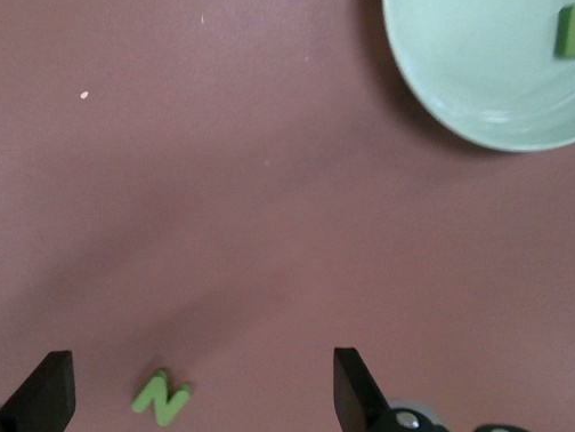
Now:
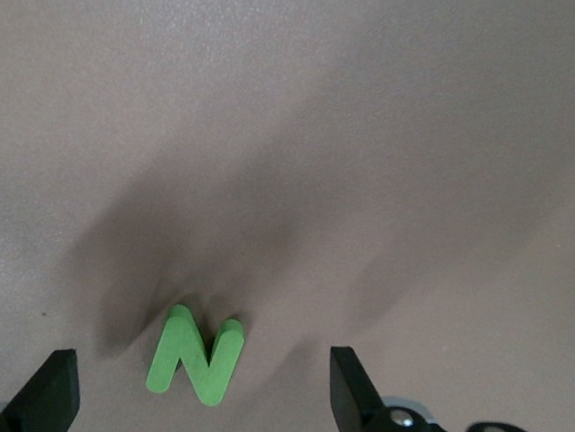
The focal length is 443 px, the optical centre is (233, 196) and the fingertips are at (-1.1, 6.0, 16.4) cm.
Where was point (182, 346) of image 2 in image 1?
[157, 392]
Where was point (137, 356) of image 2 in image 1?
[130, 389]
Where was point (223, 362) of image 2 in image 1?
[174, 405]
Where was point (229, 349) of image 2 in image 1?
[180, 399]
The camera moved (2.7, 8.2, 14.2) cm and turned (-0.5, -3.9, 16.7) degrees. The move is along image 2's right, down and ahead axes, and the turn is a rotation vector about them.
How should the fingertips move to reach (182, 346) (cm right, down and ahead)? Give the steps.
Match in image 1: (157, 392)
Lens distortion: small
Corrected for the turn = (157, 392) rotated by (0.5, 3.9, -16.7) degrees = (246, 396)
Shift in x = 246 − 182 = 64 px
Pixels from centre = 246 − 233 = 13 px
Depth = (focal length × move right − pixels from centre × move ahead) ÷ shift = (443 × 2.7 − 13 × 14.2) ÷ 64 = (1196.1 − 184.6) ÷ 64 = 1011.5 ÷ 64 = 15.8 cm
Right of the camera = (x − centre x) × depth ÷ focal length = (182 − 233) × 15.8 ÷ 443 = -1.8 cm
Down from the camera = (y − centre y) × depth ÷ focal length = (346 − 196) × 15.8 ÷ 443 = 5.3 cm
From the fingertips = (right, down, depth) − fingertips = (-1.8, 5.3, 15.8) − (-1.1, 6.0, 16.4) = (-0.7, -0.7, -0.6) cm
If I closed now, would that point be between the fingertips? yes
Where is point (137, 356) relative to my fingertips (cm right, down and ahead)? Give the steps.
Match in image 1: (130, 389)
Lens distortion: small
Corrected for the turn = (130, 389) rotated by (0.5, 3.9, -16.7) degrees = (219, 400)
Shift in x = 219 − 137 = 82 px
Pixels from centre = 219 − 233 = -14 px
Depth = (focal length × move right − pixels from centre × move ahead) ÷ shift = (443 × 2.7 − (-14) × 14.2) ÷ 82 = (1196.1 − (-198.8)) ÷ 82 = 1394.9 ÷ 82 = 17.0 cm
Right of the camera = (x − centre x) × depth ÷ focal length = (137 − 233) × 17.0 ÷ 443 = -3.7 cm
Down from the camera = (y − centre y) × depth ÷ focal length = (356 − 196) × 17.0 ÷ 443 = 6.1 cm
From the fingertips = (right, down, depth) − fingertips = (-3.7, 6.1, 17.0) − (-1.1, 6.0, 16.4) = (-2.6, 0.1, 0.6) cm
If I closed now, would that point be between the fingertips? maybe
